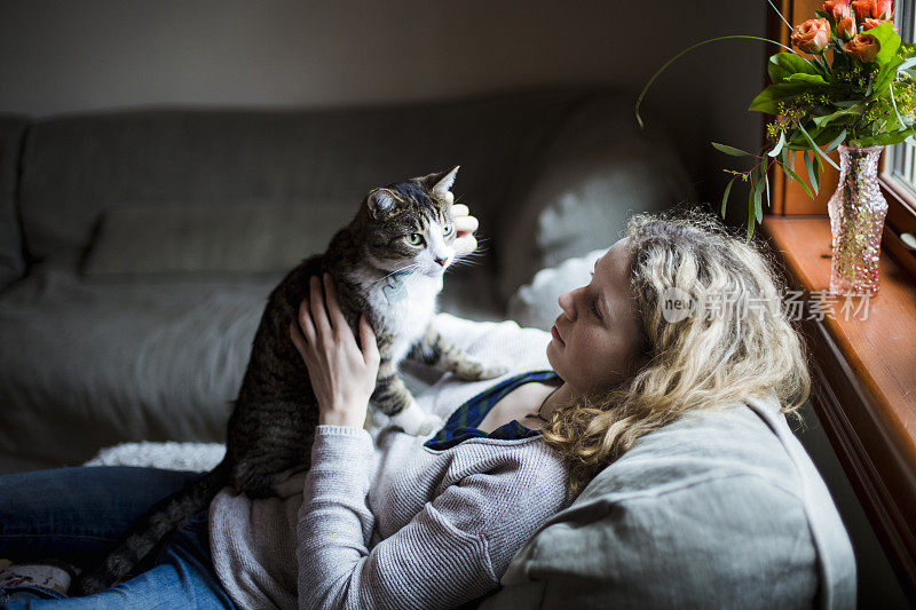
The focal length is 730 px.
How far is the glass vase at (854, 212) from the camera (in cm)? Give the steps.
Edge pixels: (857, 147), (857, 296)
Physical size ≈ 25.8 cm
Size in pixels = 296 - 147 = 149 px
Depth = focal length · physical size / size in pixels = 730 · 25.8 / 149 = 126.4 cm
